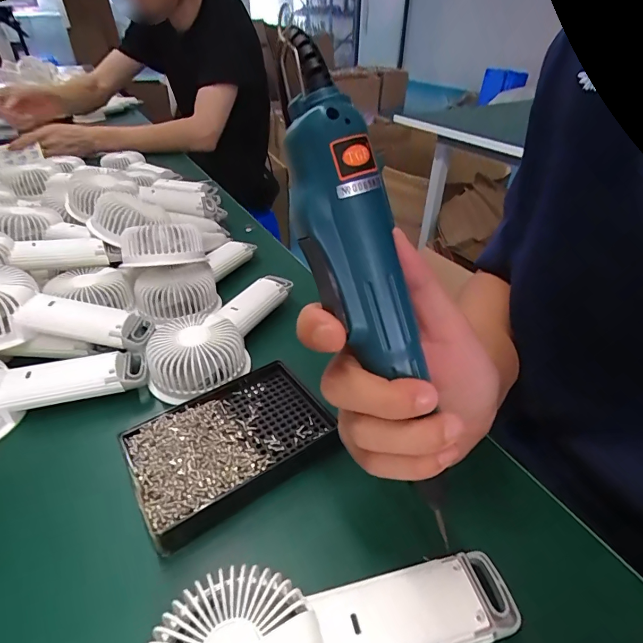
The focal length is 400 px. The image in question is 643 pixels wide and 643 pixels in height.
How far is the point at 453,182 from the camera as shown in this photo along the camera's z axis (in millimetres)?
1346

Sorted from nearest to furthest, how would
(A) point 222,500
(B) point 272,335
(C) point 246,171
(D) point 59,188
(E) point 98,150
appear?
1. (A) point 222,500
2. (B) point 272,335
3. (D) point 59,188
4. (E) point 98,150
5. (C) point 246,171

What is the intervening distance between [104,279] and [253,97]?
82.9 cm

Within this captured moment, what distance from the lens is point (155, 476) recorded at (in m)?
0.261

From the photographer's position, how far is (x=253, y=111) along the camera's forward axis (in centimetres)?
106.9

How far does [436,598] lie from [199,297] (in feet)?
1.078

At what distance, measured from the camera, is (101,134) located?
82.8 centimetres

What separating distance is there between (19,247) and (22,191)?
227mm

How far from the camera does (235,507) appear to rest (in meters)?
0.262

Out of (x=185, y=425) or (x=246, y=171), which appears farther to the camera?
(x=246, y=171)

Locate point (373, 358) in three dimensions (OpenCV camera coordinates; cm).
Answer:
(2.5, 1.7, 18.9)

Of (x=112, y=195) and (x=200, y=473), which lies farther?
(x=112, y=195)

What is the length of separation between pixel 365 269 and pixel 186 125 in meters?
0.952

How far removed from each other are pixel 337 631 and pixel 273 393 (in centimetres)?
17.4

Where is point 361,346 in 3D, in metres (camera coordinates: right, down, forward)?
(0.019, 0.012, 0.189)

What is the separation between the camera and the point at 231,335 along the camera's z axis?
1.167ft

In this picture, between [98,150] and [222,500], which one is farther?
[98,150]

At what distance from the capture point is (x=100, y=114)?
3.473 feet

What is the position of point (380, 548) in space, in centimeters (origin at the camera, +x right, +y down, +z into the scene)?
(4.3, 16.6, 29.4)

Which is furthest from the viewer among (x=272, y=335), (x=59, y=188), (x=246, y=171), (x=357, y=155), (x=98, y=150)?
(x=246, y=171)

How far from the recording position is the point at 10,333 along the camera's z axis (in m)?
0.339

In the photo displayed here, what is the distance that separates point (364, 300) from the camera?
0.590 ft

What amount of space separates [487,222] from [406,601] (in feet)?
4.242
